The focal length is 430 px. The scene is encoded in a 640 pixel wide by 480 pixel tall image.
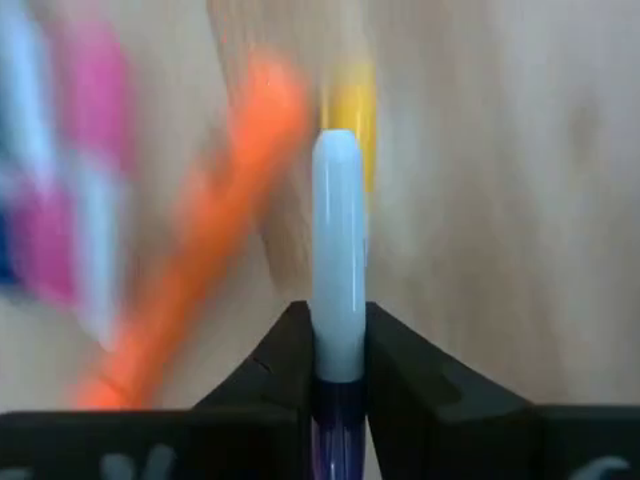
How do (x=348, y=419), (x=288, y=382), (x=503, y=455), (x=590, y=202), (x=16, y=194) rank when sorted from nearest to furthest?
(x=503, y=455), (x=288, y=382), (x=348, y=419), (x=16, y=194), (x=590, y=202)

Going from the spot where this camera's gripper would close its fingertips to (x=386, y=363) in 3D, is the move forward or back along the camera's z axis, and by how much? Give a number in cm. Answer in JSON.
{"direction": "back", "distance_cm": 3.2}

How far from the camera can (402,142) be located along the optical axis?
0.133 metres

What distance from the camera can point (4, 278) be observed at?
0.111m

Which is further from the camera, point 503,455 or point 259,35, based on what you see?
point 259,35

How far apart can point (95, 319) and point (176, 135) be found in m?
0.059

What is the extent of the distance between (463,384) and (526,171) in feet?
0.302

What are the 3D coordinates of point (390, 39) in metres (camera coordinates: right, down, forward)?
(0.021, -0.061, 0.133)

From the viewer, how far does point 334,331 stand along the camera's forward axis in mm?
87

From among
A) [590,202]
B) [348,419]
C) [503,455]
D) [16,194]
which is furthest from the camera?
[590,202]

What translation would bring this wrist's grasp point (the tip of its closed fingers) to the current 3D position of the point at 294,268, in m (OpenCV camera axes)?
(-0.012, -0.010, 0.022)

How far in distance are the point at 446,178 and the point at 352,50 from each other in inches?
1.89

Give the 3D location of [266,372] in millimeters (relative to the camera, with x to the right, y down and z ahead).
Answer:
(-9, 21, 68)

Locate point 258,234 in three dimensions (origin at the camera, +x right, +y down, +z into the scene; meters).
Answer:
(-0.019, -0.002, 0.131)

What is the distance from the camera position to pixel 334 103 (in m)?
0.131

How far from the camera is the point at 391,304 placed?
13.4cm

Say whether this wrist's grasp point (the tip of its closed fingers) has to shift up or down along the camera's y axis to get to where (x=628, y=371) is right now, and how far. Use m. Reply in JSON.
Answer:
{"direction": "down", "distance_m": 0.022}

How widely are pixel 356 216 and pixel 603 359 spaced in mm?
102

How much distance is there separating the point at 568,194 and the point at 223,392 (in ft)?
0.403

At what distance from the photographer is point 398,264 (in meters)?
0.134

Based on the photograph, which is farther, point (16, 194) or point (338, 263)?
point (16, 194)

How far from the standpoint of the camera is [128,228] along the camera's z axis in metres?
0.128

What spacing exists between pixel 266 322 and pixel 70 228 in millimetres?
62

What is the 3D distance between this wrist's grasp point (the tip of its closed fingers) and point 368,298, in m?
0.027

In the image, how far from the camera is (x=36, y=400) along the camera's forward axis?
0.416 feet

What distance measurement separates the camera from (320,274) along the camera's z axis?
91mm

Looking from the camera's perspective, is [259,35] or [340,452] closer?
[340,452]
